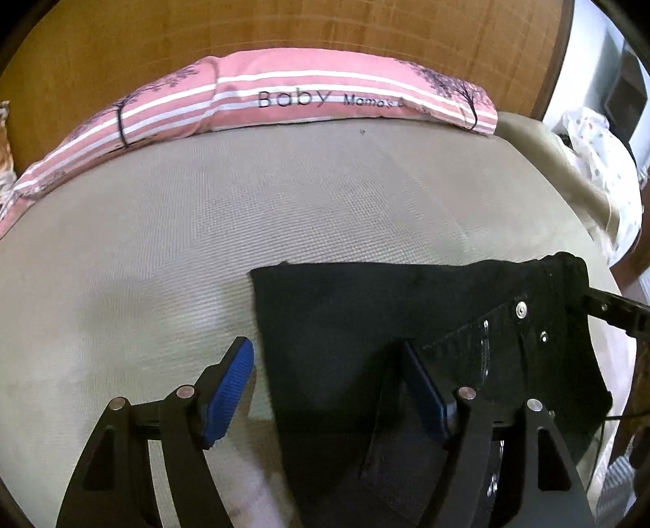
Out of point (133, 237) and point (303, 175), closest to the camera is point (133, 237).
The estimated depth of point (343, 190) from the camera is 24 cm.
Of point (402, 250) and point (239, 89), the one farther from the camera is point (239, 89).
Of point (211, 260) and point (470, 301), the one sitting further away is point (211, 260).
Between point (470, 301) and point (343, 190), the distance is 16 cm.
Point (211, 260) lies at a distance from point (239, 89) of about 22 cm.
